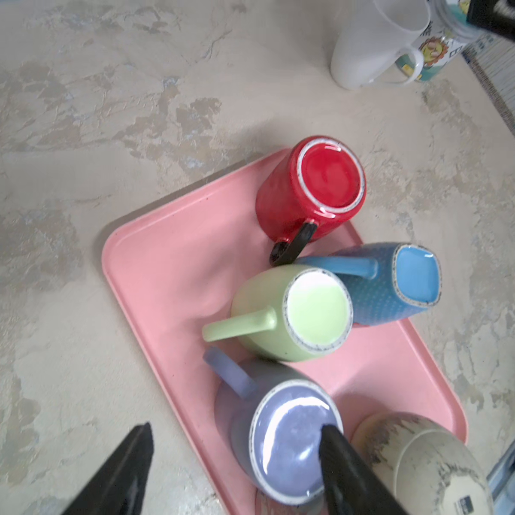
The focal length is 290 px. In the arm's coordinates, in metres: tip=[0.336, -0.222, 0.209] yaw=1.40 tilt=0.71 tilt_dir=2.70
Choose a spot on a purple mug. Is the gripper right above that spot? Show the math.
Purple mug: at (290, 441)
Spot straight below the gripper: (187, 348)
Offset right in the image ≈ 0.067 m
Offset up in the image ≈ -0.052 m
Image right, in the arm's axes = (cos(yaw), sin(yaw)) = (cos(1.40), sin(1.40)) = (0.170, 0.985)
Image up, in the arm's axes = (-sin(yaw), cos(yaw)) = (-0.985, 0.170)
Move = offset right · image right + offset up · image up = 0.067 · (0.170, 0.985) + (-0.052) · (-0.985, 0.170) = (0.063, 0.057) m
Goal = tip + move = (0.336, -0.222) + (0.063, 0.057) = (0.399, -0.165) m
Distance to move = √(0.063² + 0.057²) = 0.085 m
Lined up (within 0.02 m)? 0.085 ≥ 0.02, so no
